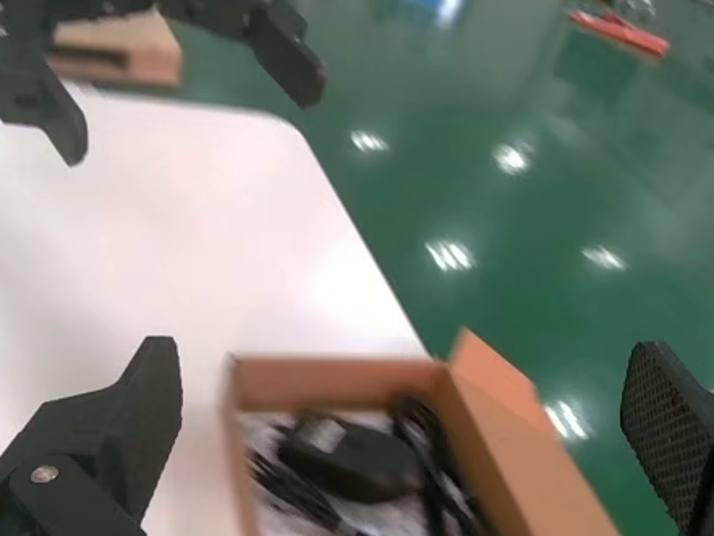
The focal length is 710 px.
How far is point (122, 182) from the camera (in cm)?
75.9
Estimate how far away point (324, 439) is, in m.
0.498
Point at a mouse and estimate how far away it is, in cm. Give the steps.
Pixel: (344, 459)
Endpoints: (280, 440), (421, 482)
Apparent size = sqrt((421 - 280)^2 + (482 - 440)^2) = 147 px
Physical size: about 10.3 cm
Distance from the camera = focal length * physical size / apparent size = 710 * 10.3 / 147 = 49.7 cm
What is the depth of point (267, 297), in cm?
68.3
